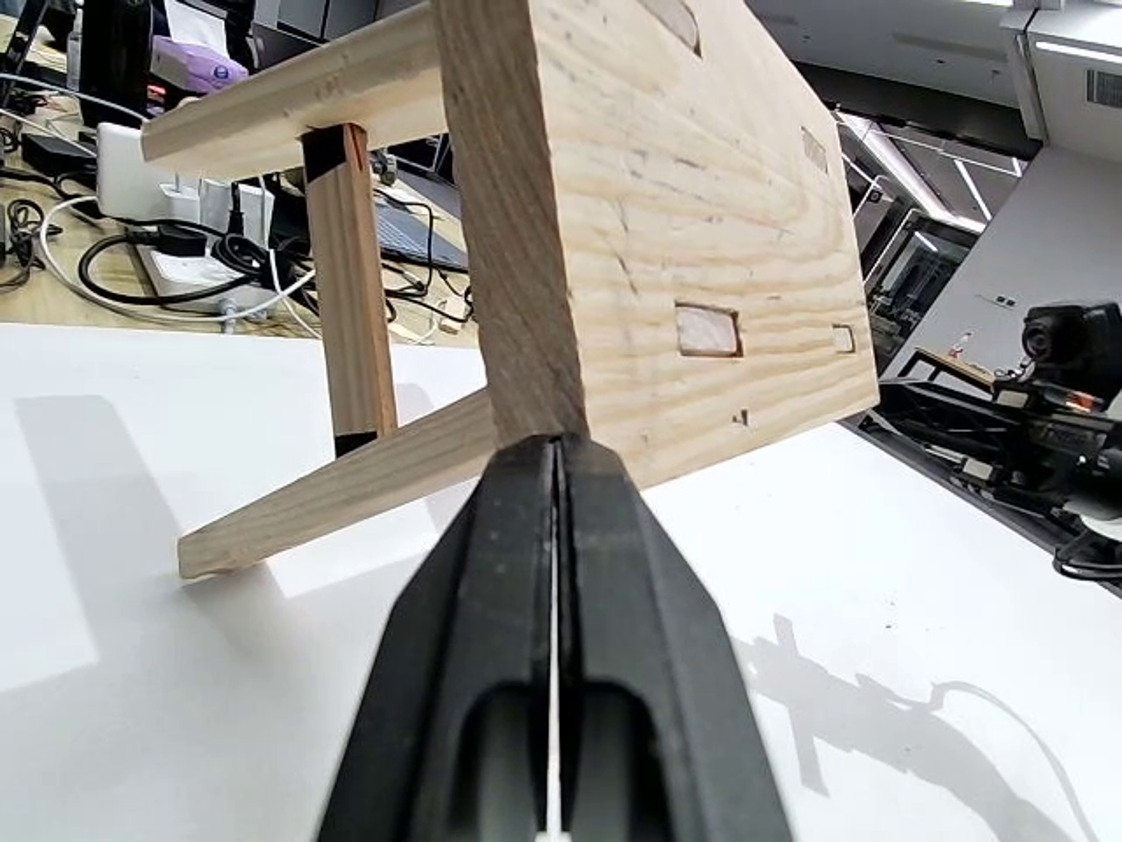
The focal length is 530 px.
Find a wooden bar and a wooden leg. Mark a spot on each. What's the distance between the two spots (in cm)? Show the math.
Wooden bar: at (372, 79), depth ~ 14.7 cm
Wooden leg: at (439, 451), depth ~ 13.2 cm
Gap in the image plane ~ 10.4 cm
Depth gap = 14.7 - 13.2 = 1.5 cm
Total distance = sqrt(gap in the image plane**2 + depth gap**2) = sqrt(10.4**2 + 1.5**2) = 10.5 cm
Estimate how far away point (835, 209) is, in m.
0.247
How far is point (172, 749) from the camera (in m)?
0.180
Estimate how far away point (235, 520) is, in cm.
19.3
